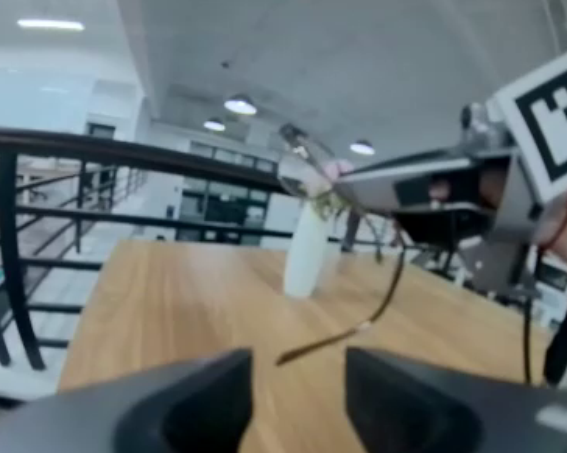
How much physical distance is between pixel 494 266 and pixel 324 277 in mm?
534

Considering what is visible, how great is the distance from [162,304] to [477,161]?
1.425 feet

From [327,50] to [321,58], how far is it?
242 mm

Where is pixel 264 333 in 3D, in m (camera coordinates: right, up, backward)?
(-0.032, -0.169, -0.347)

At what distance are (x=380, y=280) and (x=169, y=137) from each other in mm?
6378

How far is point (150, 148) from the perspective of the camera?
650 millimetres

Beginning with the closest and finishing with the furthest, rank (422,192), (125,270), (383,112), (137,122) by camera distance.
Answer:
(422,192)
(125,270)
(137,122)
(383,112)

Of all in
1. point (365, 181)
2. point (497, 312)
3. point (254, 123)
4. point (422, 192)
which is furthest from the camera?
point (254, 123)

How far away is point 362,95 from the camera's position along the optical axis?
171.48 inches

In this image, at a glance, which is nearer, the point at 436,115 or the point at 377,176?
the point at 377,176

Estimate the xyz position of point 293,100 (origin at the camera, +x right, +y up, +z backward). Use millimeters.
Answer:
(207, 2932, -5066)

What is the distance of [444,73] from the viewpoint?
297.7 cm

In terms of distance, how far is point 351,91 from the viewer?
4.25 m

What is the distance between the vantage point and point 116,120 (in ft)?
12.82

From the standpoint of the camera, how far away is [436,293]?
69.2cm

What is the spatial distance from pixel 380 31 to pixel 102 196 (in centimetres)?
430.5

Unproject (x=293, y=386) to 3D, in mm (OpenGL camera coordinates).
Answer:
(10, -196, -252)

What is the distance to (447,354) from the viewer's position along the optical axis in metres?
0.35

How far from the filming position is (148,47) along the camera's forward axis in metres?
2.12

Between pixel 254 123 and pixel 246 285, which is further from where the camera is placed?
pixel 254 123

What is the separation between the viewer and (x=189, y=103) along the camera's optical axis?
5473 millimetres

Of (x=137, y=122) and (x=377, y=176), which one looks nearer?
(x=377, y=176)

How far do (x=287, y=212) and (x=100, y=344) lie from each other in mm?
7176
